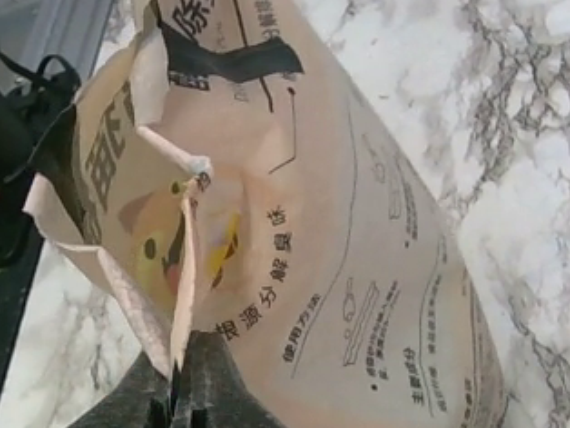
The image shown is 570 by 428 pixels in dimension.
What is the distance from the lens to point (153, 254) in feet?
0.486

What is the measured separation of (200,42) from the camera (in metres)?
0.172

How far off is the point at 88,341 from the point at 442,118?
0.796 feet

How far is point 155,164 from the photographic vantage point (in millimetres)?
153

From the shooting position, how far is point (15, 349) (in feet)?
1.410

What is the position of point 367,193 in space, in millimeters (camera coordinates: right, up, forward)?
(23, 6, 207)

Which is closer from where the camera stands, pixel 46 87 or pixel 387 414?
pixel 387 414

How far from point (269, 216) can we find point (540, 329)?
19.3 centimetres

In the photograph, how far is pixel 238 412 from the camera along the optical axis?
95 millimetres

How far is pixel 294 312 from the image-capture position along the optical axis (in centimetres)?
17.4

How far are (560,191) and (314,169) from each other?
0.213m

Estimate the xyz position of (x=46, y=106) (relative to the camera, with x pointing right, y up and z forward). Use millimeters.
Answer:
(-196, 88, 575)

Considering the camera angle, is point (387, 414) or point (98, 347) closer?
point (387, 414)

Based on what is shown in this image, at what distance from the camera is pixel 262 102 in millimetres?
181

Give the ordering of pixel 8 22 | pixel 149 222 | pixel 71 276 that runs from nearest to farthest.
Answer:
1. pixel 149 222
2. pixel 71 276
3. pixel 8 22

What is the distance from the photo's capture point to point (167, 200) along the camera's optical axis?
153mm

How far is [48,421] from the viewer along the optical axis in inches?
15.18

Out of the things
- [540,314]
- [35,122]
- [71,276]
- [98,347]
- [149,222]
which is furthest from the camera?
[35,122]

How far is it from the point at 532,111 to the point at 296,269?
0.265 m

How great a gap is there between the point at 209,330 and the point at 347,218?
0.058 meters

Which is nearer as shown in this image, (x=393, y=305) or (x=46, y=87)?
(x=393, y=305)

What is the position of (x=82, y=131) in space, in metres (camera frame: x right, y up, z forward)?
(-0.043, 0.017, 0.148)

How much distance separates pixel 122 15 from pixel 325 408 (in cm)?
53.9
